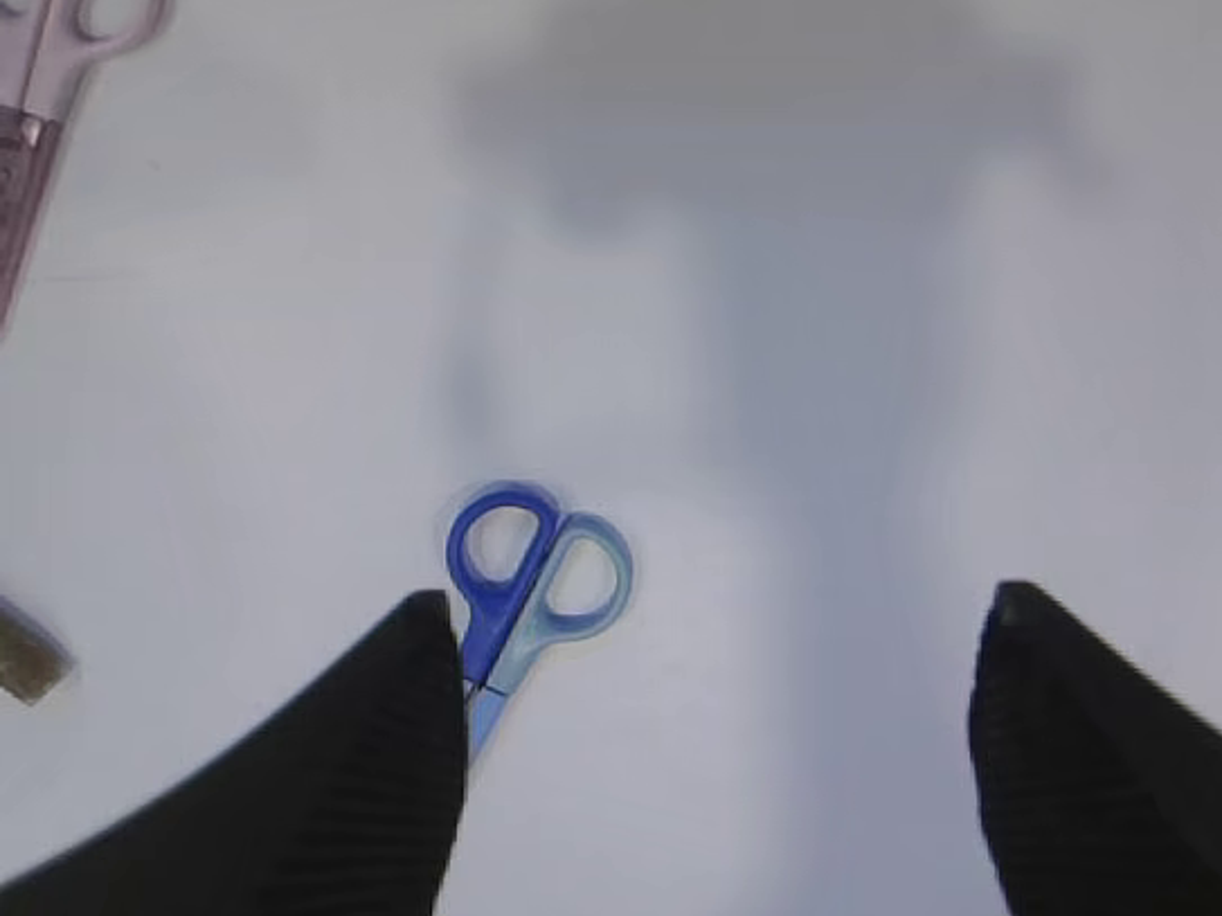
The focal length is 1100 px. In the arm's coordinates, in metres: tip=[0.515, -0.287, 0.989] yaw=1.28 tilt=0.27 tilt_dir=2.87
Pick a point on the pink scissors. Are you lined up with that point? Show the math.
Pink scissors: at (48, 46)
Where the gripper would land: (703, 369)
Error right in the image: about -0.178 m
Error up in the image: about 0.088 m
Image right, in the arm's axes = (cos(yaw), sin(yaw)) = (cos(1.28), sin(1.28)) = (0.287, 0.958)
Image up, in the arm's axes = (-sin(yaw), cos(yaw)) = (-0.958, 0.287)
Move = error right * image right + error up * image up = -0.178 * (0.287, 0.958) + 0.088 * (-0.958, 0.287) = (-0.135, -0.145) m
New position = tip + move = (0.515, -0.287) + (-0.135, -0.145) = (0.380, -0.432) m
Length of the move = sqrt((-0.135)^2 + (-0.145)^2) = 0.198 m
Lined up (within 0.02 m)? 0.198 >= 0.02, so no
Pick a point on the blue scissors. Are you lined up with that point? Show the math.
Blue scissors: at (518, 624)
Where the gripper would land: (703, 369)
Error right in the image: about -0.053 m
Error up in the image: about -0.072 m
Image right, in the arm's axes = (cos(yaw), sin(yaw)) = (cos(1.28), sin(1.28)) = (0.287, 0.958)
Image up, in the arm's axes = (-sin(yaw), cos(yaw)) = (-0.958, 0.287)
Move = error right * image right + error up * image up = -0.053 * (0.287, 0.958) + (-0.072) * (-0.958, 0.287) = (0.054, -0.071) m
New position = tip + move = (0.515, -0.287) + (0.054, -0.071) = (0.569, -0.358) m
Length of the move = sqrt(0.054^2 + (-0.071)^2) = 0.089 m
Lined up (within 0.02 m)? 0.089 >= 0.02, so no
